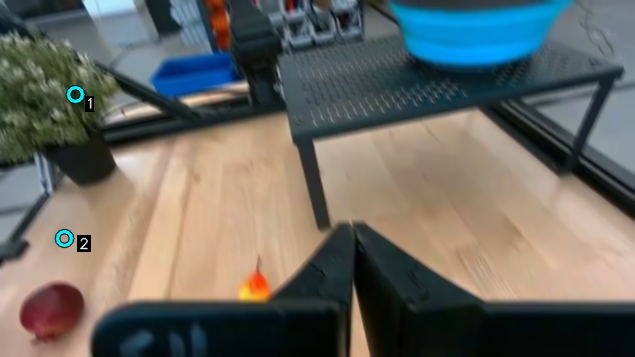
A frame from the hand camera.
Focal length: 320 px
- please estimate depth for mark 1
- 428 mm.
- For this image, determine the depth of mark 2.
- Approximately 422 mm.
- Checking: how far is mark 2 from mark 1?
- Roughly 194 mm.
